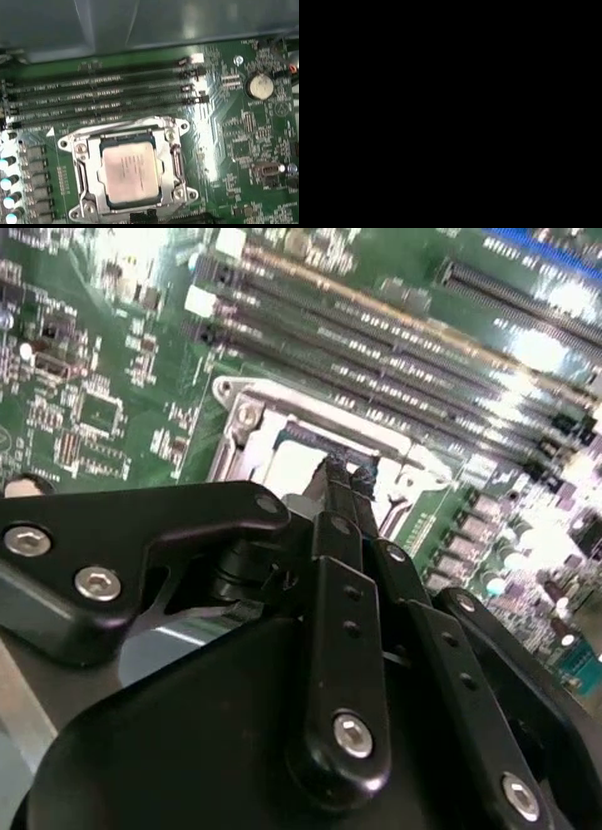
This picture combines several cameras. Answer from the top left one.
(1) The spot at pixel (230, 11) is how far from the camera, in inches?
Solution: 6.0 in
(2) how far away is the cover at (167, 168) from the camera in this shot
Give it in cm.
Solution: 20.5 cm
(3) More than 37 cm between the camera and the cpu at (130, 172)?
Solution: No
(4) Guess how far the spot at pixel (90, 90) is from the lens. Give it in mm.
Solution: 201 mm
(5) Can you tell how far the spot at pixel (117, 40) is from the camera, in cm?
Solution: 17.5 cm
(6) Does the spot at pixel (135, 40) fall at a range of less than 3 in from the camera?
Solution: No
